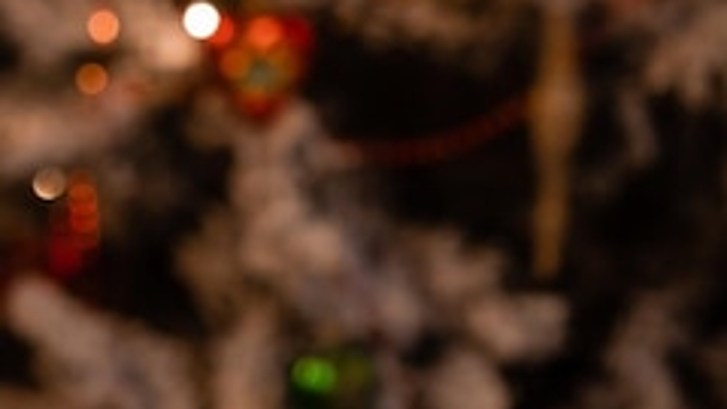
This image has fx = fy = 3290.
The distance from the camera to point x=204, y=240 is 1.57 m.
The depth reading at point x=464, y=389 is 1.54 m.
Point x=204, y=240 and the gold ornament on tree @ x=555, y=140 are 0.17 m apart.
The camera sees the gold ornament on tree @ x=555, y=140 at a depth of 1.55 m.
